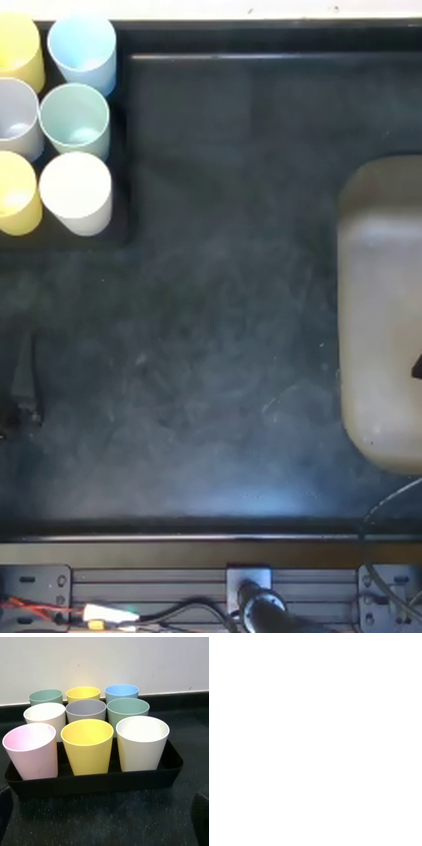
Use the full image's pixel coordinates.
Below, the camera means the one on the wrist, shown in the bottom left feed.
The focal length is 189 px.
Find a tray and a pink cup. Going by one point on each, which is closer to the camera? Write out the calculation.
Tray: at (96, 784), depth ≈ 26.9 cm
Pink cup: at (30, 750), depth ≈ 23.6 cm
Comparison: 23.6 < 26.9
Answer: pink cup
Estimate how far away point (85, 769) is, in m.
0.264
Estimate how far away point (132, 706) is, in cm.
35.9
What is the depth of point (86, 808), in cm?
26.0
